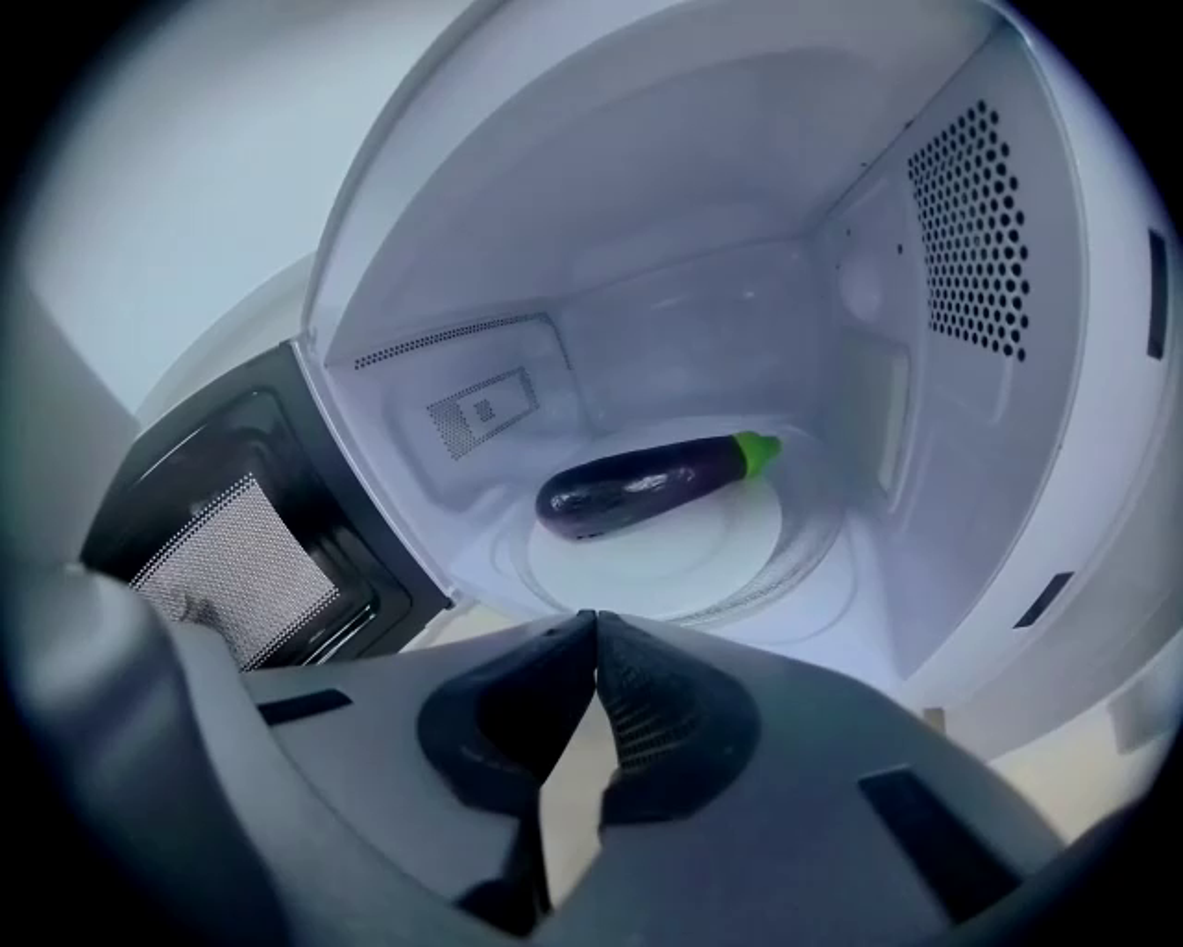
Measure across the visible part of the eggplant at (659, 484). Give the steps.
Real size: about 3.7 cm
Endpoints: (648, 450), (668, 510)
Size in the image = sqrt((668 - 648)^2 + (510 - 450)^2) = 63 px
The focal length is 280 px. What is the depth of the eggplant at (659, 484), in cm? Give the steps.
Distance from the camera = focal length * real size / size in the image = 280 * 3.7 / 63 = 16.4 cm
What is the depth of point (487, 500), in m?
0.252
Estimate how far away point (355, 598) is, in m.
0.168
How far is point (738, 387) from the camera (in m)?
0.263
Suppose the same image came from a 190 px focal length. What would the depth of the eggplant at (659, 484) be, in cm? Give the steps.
Distance from the camera = focal length * real size / size in the image = 190 * 3.7 / 63 = 11.2 cm
